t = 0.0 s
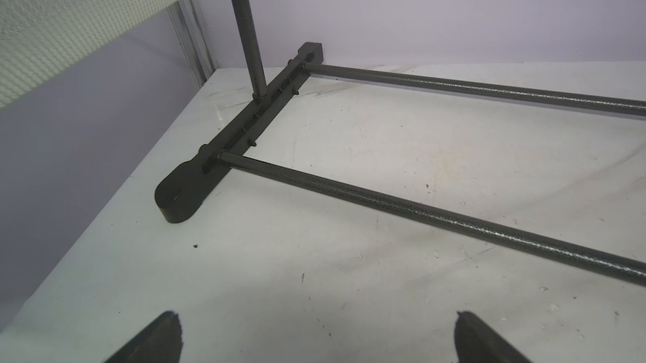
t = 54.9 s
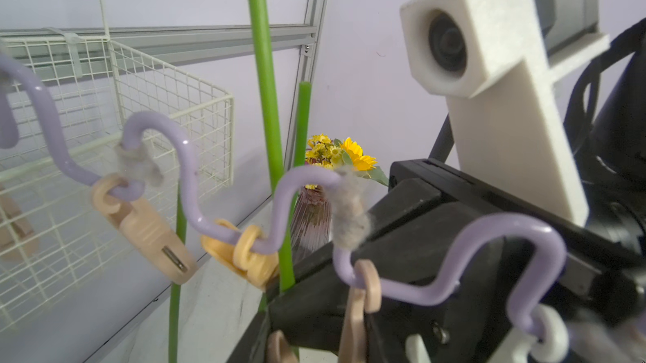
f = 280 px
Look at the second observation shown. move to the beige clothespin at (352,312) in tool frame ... Right: 0.9 centimeters; up: 1.5 centimeters; back: 0.7 centimeters
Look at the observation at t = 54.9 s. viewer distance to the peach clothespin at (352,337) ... 8.1 centimeters
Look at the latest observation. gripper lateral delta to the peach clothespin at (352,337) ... Right: 0.9 centimeters
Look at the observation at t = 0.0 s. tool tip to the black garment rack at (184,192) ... 18.2 centimeters
